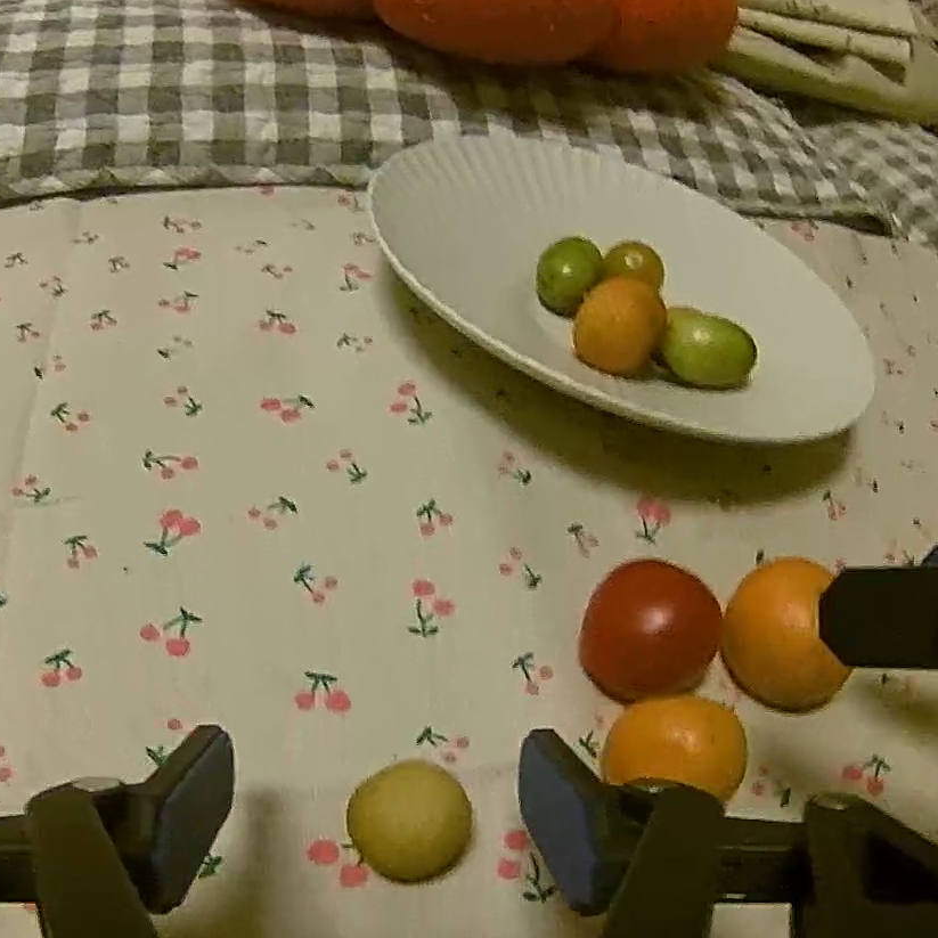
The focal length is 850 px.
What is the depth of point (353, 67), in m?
0.387
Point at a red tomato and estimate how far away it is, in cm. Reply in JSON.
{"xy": [651, 630], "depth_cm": 20.6}
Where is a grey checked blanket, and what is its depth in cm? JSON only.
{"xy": [27, 78], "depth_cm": 34.4}
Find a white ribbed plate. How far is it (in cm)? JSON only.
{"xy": [472, 203], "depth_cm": 34.2}
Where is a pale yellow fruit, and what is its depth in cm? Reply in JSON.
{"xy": [409, 821], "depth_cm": 17.4}
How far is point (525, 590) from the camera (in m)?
0.240
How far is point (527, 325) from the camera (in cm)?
31.3
